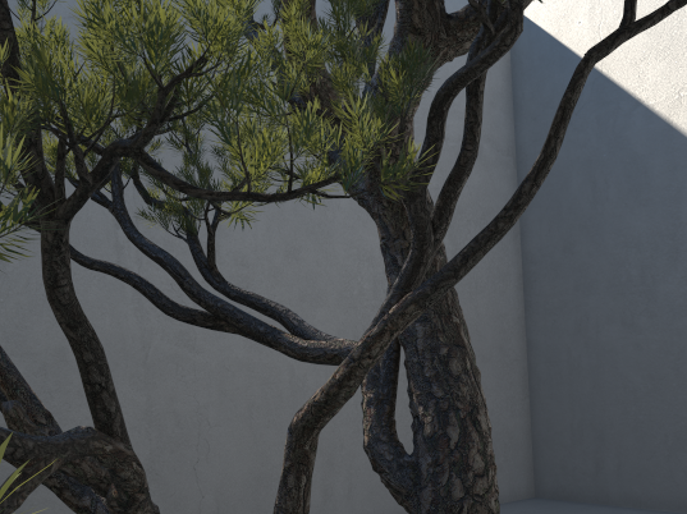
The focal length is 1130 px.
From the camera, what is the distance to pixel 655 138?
5513 mm

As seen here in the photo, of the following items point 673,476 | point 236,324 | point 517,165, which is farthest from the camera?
point 517,165

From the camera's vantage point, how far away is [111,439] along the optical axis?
1278 millimetres

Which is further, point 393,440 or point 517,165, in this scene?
point 517,165

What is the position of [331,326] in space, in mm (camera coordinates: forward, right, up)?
(5454, -55, -337)

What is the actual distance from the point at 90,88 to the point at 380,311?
23.5 inches

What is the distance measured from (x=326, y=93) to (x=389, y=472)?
26.1 inches

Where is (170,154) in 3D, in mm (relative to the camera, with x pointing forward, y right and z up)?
(5029, -754, 448)

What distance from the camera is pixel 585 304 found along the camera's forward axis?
231 inches

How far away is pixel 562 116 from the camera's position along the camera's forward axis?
1.44 meters

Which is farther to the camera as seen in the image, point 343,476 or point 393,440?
point 343,476

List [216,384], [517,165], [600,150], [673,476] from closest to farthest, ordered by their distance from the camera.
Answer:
1. [216,384]
2. [673,476]
3. [600,150]
4. [517,165]

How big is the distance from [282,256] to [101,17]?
14.6 feet

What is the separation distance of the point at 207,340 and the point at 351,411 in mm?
854

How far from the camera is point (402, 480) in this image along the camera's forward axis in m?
1.96

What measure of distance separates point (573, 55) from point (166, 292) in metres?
2.52

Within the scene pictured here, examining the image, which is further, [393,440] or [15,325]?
[15,325]

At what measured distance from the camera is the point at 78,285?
4722mm

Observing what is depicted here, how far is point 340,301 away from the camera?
5.50m

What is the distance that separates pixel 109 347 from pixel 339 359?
2.79 m

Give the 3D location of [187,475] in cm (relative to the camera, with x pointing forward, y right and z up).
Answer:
(493, -68, -95)

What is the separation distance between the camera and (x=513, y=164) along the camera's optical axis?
628 centimetres

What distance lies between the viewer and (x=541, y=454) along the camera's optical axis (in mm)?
6115
